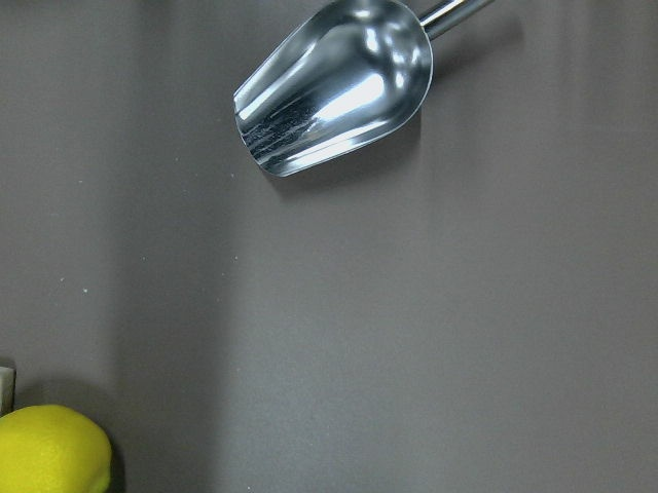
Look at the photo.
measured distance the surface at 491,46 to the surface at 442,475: 334 millimetres
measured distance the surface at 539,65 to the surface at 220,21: 245 millimetres
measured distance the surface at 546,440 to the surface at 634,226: 181 millimetres
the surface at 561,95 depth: 364 millimetres
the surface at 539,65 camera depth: 363 millimetres
